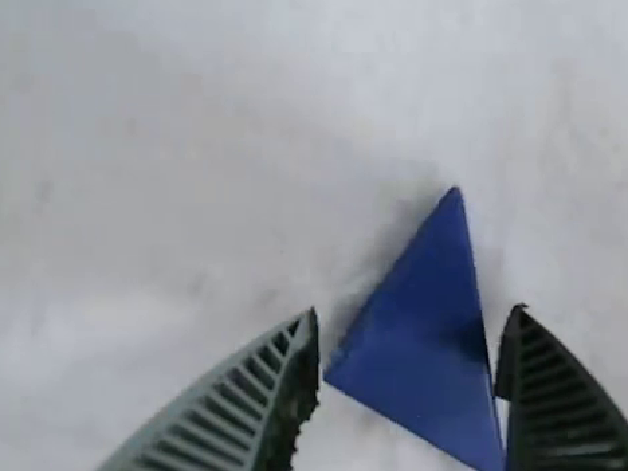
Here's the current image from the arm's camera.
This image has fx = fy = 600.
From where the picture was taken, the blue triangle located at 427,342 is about 11.8 cm away.
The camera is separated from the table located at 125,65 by 11.1 cm.
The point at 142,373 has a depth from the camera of 13.1 cm.
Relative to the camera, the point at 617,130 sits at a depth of 11.5 cm.
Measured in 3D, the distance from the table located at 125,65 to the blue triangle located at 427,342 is 7.6 cm.
